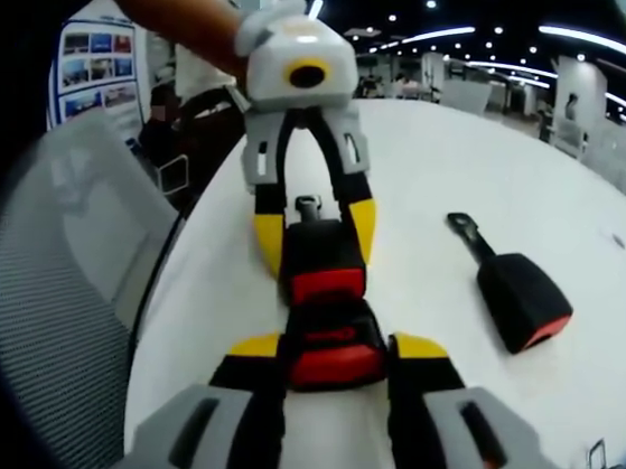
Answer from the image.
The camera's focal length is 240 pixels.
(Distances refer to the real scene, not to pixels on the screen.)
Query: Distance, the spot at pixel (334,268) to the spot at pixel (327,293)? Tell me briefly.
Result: I'd say 1.6 centimetres.
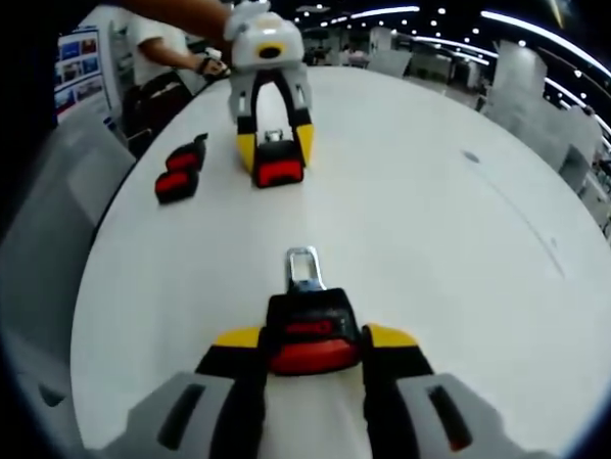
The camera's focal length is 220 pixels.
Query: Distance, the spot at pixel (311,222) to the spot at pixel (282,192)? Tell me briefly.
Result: I'd say 5.2 centimetres.
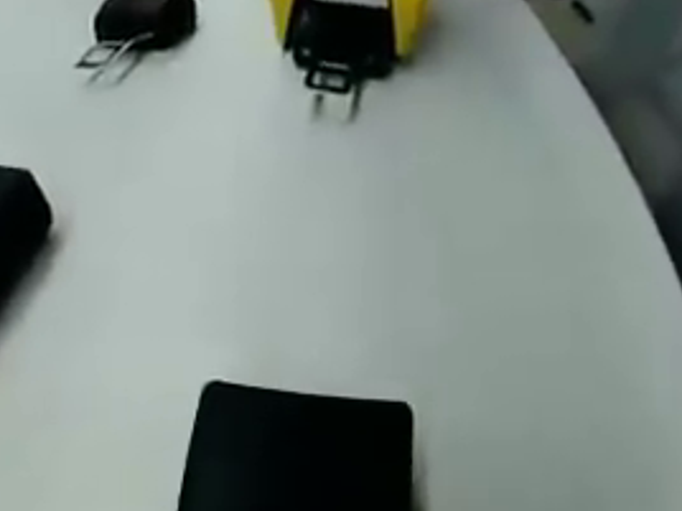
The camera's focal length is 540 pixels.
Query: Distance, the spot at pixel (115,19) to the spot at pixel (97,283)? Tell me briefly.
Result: I'd say 18.2 centimetres.
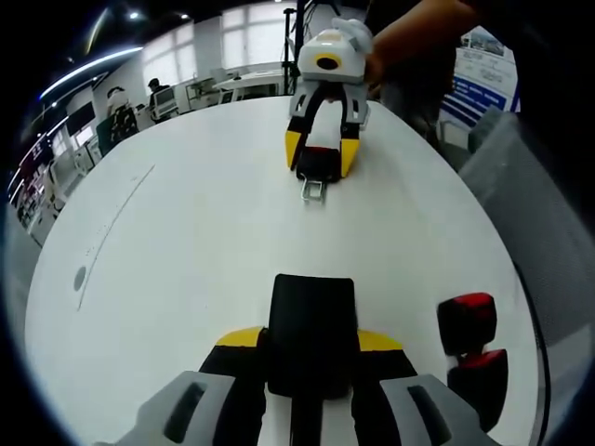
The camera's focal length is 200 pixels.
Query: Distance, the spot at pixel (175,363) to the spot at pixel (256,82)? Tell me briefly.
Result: I'd say 204.6 centimetres.
